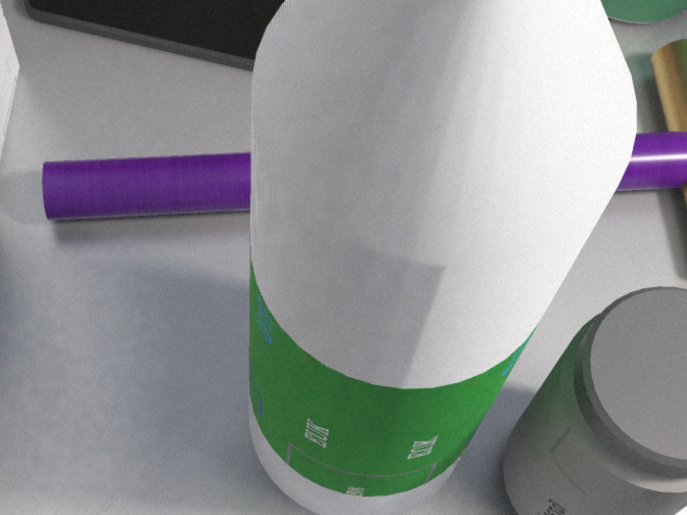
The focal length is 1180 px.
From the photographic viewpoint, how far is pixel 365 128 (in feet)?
0.781

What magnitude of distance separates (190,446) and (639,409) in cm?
18.7

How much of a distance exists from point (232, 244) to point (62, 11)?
141 mm

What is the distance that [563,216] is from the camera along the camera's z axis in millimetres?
253

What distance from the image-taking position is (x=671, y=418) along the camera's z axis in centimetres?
36.0

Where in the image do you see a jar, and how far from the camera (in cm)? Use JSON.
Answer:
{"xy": [639, 410], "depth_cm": 36.0}

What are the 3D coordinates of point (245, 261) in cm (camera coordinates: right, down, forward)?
(-4.2, 0.2, 50.5)

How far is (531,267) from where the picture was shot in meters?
0.262

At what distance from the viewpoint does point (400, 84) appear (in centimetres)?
23.0

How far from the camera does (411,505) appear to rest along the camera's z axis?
45.4 cm

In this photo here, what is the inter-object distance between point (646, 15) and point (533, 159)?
1.166 feet

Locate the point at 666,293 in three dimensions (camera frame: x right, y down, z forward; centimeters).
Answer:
(10.2, 1.1, 37.8)

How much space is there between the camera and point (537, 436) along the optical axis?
0.413 m

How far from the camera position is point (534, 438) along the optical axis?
0.417 meters
